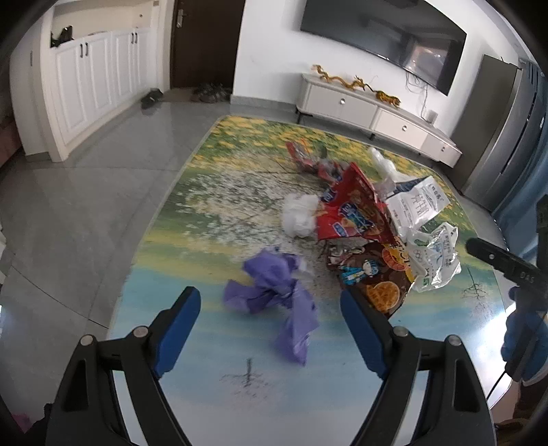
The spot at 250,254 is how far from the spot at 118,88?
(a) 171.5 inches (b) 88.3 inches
(b)
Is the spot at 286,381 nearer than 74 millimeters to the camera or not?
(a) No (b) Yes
(a)
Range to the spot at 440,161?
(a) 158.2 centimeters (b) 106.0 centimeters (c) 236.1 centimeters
(a)
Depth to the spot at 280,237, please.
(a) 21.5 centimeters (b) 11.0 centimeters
(a)
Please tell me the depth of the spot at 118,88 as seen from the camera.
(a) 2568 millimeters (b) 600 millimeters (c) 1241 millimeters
(c)
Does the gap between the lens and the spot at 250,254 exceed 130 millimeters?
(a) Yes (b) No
(a)
